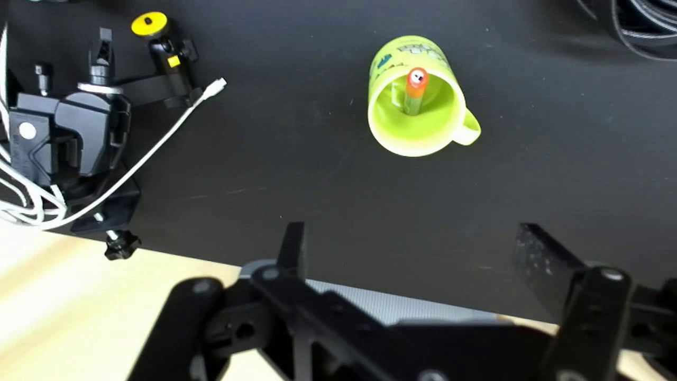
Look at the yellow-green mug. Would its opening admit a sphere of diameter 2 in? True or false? true
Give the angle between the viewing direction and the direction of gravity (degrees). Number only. 38
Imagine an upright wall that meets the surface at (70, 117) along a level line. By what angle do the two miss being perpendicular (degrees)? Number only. 26
